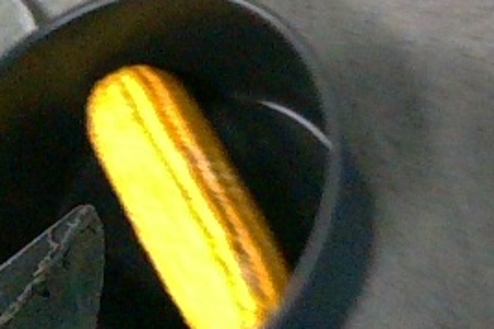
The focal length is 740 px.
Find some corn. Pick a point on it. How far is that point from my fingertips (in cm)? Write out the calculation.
Where the fingertips would meet: at (402, 224), depth ≈ 10.0 cm
Corn: at (198, 224), depth ≈ 28.6 cm
Ahead = object depth - fingertip depth = 28.6 - 10.0 = 18.6 cm
Right of the fingertips ≈ -6.4 cm
Down from the fingertips ≈ 4.2 cm
Total distance = sqrt(ahead^2 + right^2 + down^2) = sqrt(18.6^2 + (-6.4)^2 + 4.2^2) = 20.1 cm
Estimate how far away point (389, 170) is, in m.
0.33
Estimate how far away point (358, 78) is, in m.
0.36
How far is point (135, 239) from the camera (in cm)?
33.4
